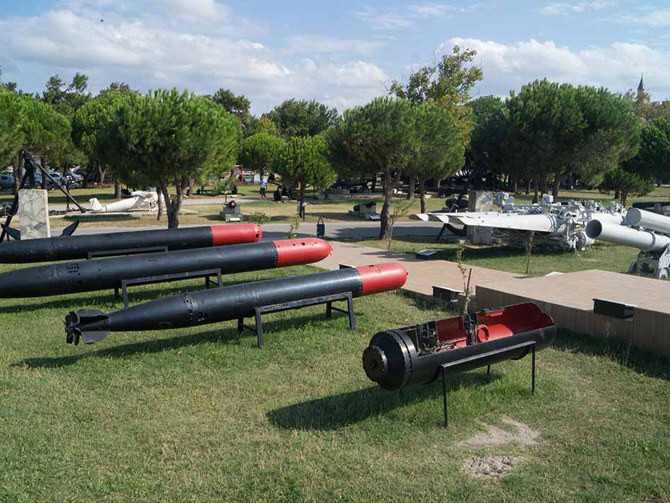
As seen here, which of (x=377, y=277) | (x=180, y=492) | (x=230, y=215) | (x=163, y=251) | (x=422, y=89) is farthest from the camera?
(x=422, y=89)

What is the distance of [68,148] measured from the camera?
38392 millimetres

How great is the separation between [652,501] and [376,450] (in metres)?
2.44

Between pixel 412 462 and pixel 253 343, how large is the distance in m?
4.38

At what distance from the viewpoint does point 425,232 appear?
83.6ft

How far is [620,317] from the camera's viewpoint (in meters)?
8.90

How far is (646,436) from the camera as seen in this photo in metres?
6.26

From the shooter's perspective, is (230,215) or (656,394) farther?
(230,215)

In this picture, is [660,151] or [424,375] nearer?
[424,375]

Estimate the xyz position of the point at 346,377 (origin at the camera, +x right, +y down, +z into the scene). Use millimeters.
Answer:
(154, 1661, 7999)

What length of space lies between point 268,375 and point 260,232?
6.98 meters

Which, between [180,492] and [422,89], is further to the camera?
[422,89]

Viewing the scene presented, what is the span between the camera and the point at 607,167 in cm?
2718

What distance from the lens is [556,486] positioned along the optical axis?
528cm

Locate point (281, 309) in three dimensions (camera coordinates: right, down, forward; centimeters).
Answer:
(-83, 90, 947)

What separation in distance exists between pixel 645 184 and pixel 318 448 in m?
37.6

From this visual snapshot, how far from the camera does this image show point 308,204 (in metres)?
38.6

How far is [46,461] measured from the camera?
5.65 meters

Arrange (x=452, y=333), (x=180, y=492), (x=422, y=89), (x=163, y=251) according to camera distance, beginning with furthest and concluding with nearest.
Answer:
(x=422, y=89), (x=163, y=251), (x=452, y=333), (x=180, y=492)

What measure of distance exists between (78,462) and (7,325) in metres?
5.82

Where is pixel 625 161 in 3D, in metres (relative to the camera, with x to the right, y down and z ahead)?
(15.58, -4.80, 32.26)

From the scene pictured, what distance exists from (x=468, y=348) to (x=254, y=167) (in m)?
45.1

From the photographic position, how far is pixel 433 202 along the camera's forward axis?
132 ft
